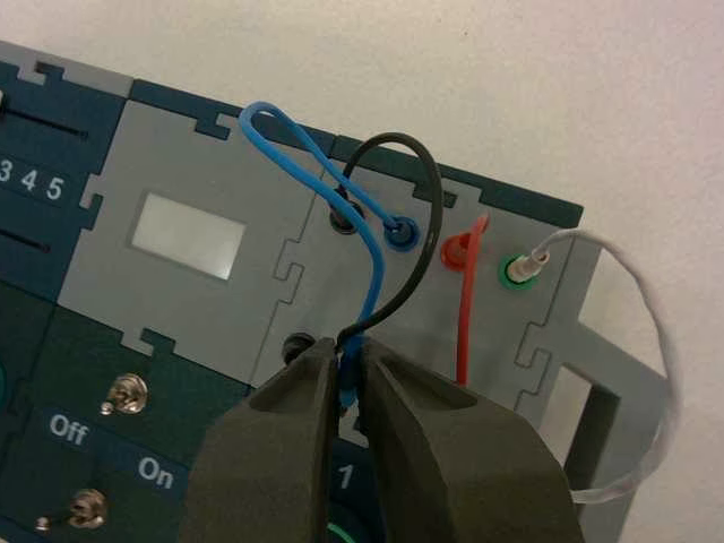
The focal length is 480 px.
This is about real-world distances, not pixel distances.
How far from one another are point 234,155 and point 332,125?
10.2 centimetres

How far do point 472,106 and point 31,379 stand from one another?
0.273m

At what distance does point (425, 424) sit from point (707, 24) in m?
0.304

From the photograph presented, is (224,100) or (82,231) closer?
(82,231)

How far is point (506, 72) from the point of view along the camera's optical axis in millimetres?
284

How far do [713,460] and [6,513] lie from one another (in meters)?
0.349

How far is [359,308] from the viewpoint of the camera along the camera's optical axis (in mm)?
197

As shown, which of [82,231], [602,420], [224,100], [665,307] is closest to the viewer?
[602,420]

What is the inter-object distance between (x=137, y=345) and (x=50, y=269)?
0.189ft

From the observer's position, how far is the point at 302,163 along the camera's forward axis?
20.2cm

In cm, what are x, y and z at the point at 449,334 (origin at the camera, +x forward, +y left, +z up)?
(19.2, -3.4, -2.5)

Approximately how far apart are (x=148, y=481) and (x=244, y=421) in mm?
156

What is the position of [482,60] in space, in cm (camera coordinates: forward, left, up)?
(28.6, -7.0, 12.3)

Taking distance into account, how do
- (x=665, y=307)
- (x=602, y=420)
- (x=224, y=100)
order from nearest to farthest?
(x=602, y=420)
(x=665, y=307)
(x=224, y=100)

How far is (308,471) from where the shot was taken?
0.069 metres

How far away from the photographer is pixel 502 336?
0.624 ft

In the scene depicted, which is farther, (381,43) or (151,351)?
(381,43)

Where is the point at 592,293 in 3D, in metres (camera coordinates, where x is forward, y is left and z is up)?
(0.273, -0.124, -0.012)

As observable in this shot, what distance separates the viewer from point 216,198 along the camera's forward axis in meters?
0.206

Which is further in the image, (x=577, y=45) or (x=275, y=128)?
(x=577, y=45)

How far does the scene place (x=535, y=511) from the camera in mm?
72

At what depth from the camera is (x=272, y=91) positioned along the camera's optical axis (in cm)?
29.9

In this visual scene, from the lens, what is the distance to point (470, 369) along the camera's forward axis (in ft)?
0.625
